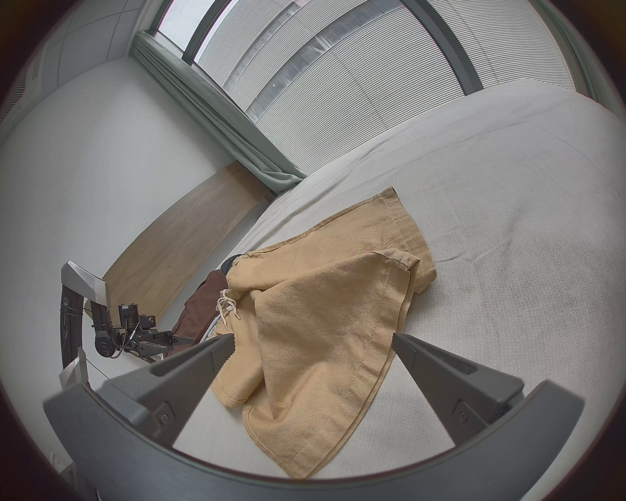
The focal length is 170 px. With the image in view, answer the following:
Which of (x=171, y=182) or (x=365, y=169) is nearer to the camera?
(x=365, y=169)

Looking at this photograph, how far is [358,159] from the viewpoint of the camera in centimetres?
64.9

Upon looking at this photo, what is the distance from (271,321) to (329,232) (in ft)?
0.655

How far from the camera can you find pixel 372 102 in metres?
0.761

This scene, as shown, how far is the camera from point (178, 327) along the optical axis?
0.464 meters

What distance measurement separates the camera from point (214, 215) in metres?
1.033

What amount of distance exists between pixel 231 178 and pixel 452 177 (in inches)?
53.44

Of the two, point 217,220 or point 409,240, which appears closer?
point 409,240

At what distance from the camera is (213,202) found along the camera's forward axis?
41.07 inches

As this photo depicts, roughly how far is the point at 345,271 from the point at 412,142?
0.519m

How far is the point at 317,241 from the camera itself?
311 millimetres

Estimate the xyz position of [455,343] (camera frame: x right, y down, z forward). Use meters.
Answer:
(0.108, 0.068, 0.092)

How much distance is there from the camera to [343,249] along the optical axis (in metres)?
0.243

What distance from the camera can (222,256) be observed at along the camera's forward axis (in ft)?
3.341

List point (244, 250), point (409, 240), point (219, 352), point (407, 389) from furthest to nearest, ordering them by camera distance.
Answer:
point (244, 250) > point (409, 240) > point (407, 389) > point (219, 352)

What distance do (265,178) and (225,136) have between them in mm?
461

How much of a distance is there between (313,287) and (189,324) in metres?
0.486

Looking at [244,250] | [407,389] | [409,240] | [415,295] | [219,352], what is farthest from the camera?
[244,250]

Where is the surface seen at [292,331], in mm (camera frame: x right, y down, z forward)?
(-20, 84, 167)

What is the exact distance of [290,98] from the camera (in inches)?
34.82

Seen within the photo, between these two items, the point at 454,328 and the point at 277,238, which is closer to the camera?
the point at 454,328

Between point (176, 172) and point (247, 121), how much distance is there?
0.607m

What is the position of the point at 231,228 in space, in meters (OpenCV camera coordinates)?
(-0.554, -0.162, 1.103)
